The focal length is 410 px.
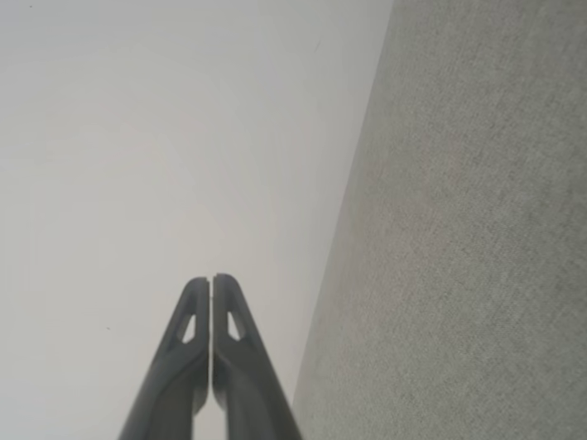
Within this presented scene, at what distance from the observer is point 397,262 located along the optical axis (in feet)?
1.029

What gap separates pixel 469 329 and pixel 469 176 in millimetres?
80

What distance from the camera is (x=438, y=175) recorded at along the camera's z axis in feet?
0.872

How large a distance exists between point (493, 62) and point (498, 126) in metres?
0.034

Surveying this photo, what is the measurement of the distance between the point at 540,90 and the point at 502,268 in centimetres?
8.0

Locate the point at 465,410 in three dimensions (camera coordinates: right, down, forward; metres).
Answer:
(0.088, 0.100, 0.234)

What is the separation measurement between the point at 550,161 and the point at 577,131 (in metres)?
0.016

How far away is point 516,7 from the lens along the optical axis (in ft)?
0.678

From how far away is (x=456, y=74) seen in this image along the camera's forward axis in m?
0.254

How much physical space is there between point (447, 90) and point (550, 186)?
9.8 cm

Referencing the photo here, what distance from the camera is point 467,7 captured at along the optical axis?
0.246 metres

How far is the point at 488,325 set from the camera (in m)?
0.220

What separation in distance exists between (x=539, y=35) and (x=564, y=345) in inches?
5.04

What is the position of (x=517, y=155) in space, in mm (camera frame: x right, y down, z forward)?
(98, -29, 204)

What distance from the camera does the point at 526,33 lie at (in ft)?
0.656

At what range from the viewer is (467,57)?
0.244 meters

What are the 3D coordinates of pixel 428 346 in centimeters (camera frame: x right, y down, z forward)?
(8.0, 7.8, 27.0)

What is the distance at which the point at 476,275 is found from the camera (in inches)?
9.00
